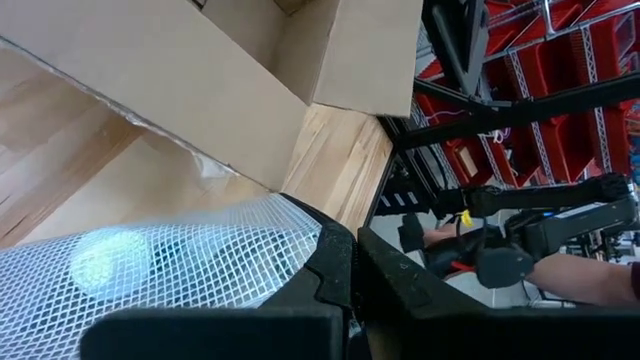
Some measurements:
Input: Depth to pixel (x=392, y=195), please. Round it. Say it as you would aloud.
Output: ninety centimetres
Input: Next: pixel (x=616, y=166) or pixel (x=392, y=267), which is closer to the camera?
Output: pixel (x=392, y=267)
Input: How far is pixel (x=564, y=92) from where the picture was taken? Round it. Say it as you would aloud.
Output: fifty-seven centimetres
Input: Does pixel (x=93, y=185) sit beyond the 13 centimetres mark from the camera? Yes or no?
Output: yes
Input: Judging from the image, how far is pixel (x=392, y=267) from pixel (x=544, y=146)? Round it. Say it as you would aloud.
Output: two hundred seventy-two centimetres
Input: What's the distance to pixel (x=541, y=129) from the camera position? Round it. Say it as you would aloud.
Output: two hundred twenty-one centimetres
